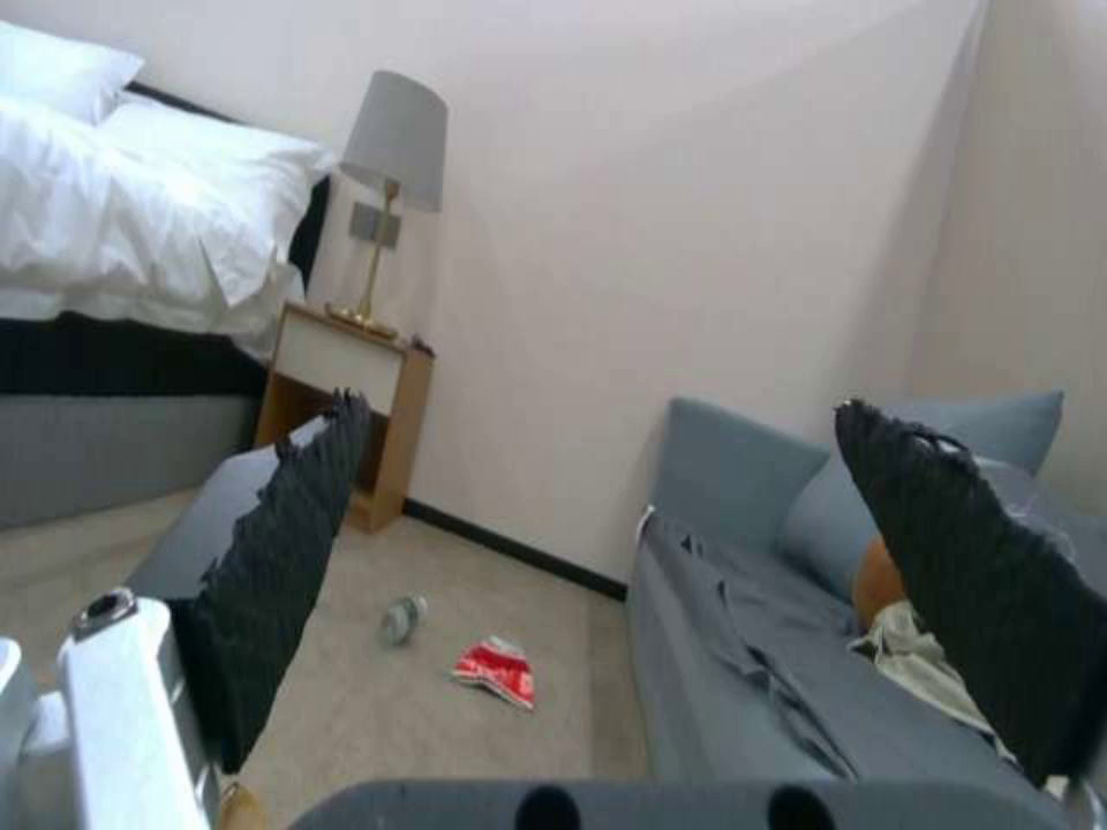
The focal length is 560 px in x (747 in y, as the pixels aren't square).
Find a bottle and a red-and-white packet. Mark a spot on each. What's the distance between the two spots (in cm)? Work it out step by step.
Bottle: pixel (405, 612), depth ≈ 117.6 cm
Red-and-white packet: pixel (497, 666), depth ≈ 116.0 cm
Difference in the image plane ≈ 21.0 cm
Depth difference = 117.6 - 116.0 = 1.6 cm
Distance = √(difference in the image plane² + depth difference²) = √(21.0² + 1.6²) = 21.1 cm
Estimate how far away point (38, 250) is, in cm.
91.9
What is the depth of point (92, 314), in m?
1.062
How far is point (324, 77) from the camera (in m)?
2.036
